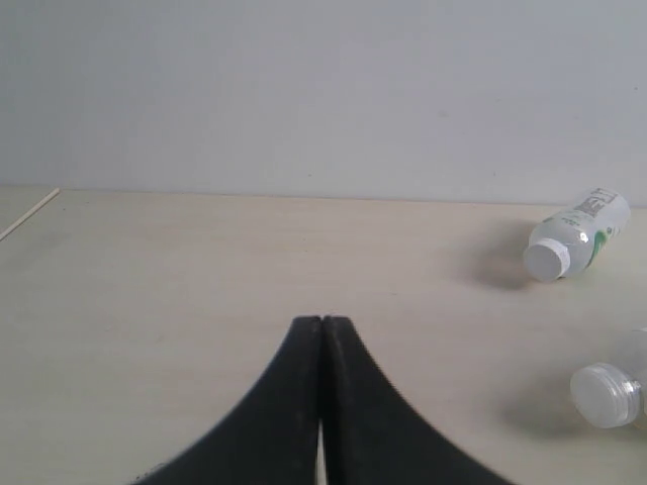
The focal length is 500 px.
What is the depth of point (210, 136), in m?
0.669
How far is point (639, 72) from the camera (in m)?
0.613
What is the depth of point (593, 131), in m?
0.651
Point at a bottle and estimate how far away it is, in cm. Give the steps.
Pixel: (567, 241)
Edges: (561, 211), (592, 260)
Span in pixels = sqrt((592 - 561)^2 + (260 - 211)^2) = 58 px
Physical span ≈ 5.7 cm
Distance from the camera = focal length * physical span / span in pixels = 500 * 5.7 / 58 = 49.1 cm
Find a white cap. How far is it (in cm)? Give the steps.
Pixel: (605, 394)
Edges: (605, 364), (605, 427)
Span in pixels = 427 - 364 = 63 px
Physical span ≈ 4.1 cm
Distance from the camera = focal length * physical span / span in pixels = 500 * 4.1 / 63 = 32.5 cm
